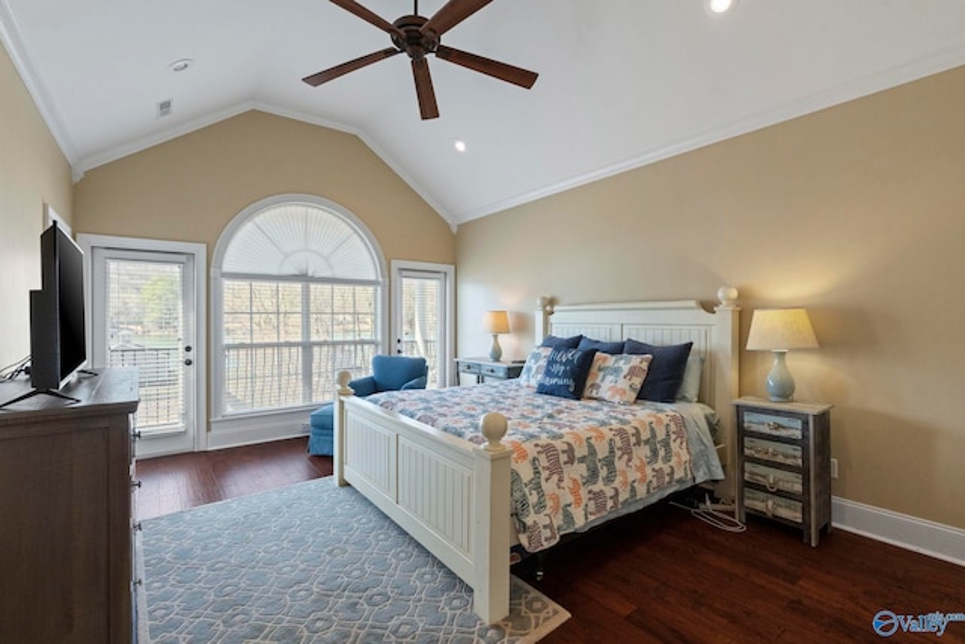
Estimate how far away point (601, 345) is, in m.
3.662
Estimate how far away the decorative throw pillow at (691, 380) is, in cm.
330.7
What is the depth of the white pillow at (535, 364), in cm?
392.4
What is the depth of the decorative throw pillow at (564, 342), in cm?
394.3
